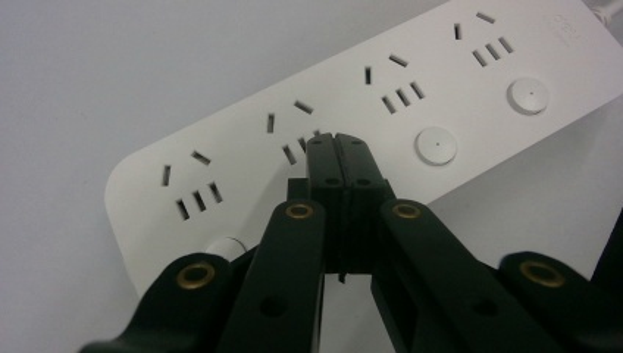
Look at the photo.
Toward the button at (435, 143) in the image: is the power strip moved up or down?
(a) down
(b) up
a
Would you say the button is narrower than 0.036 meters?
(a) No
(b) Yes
b
